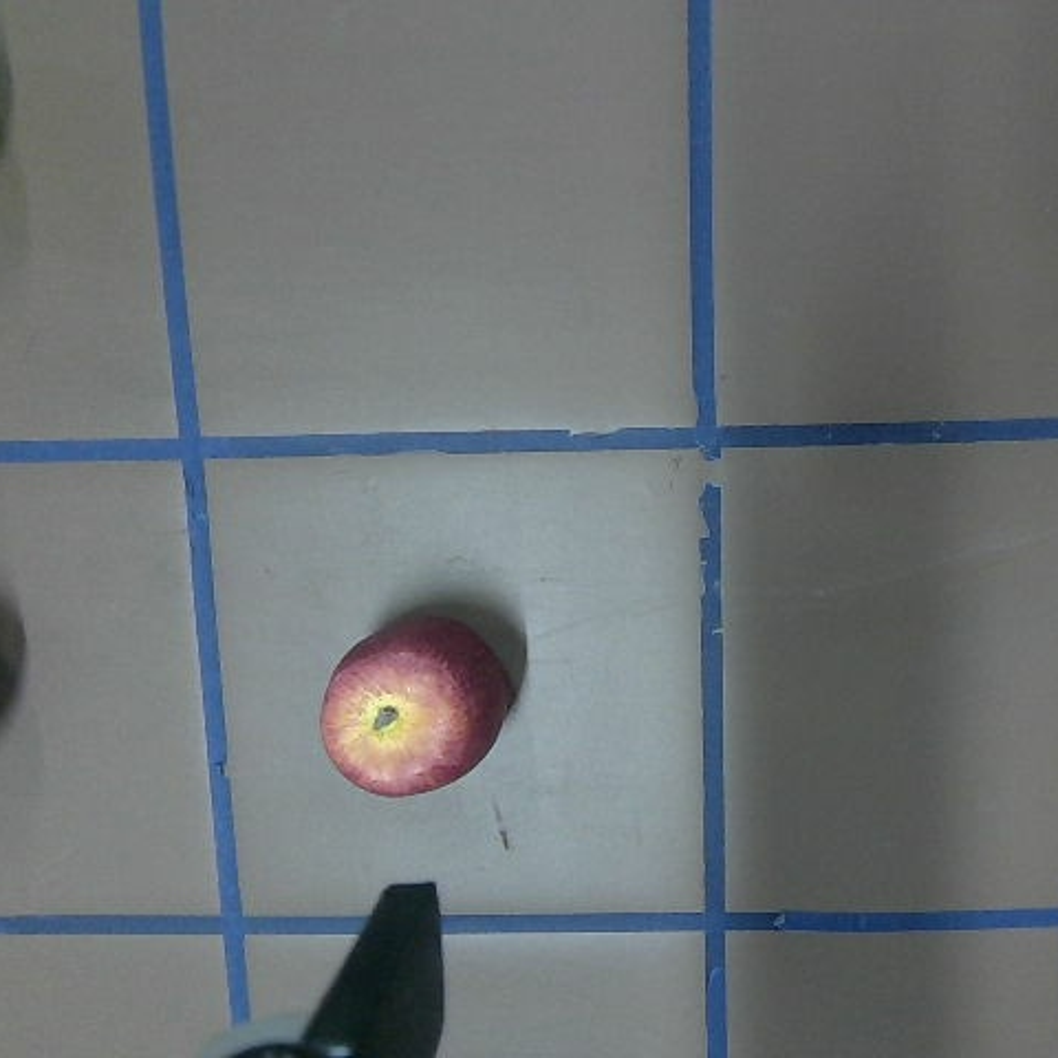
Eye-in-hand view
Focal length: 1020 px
<question>I'd like to know the width of the apple @ (419, 699).
(a) 80 mm
(b) 139 mm
(c) 244 mm</question>
<answer>(a) 80 mm</answer>
<question>Give the depth of the apple @ (419, 699) relative to the camera.
(a) 794 mm
(b) 1477 mm
(c) 427 mm
(d) 229 mm</question>
<answer>(c) 427 mm</answer>
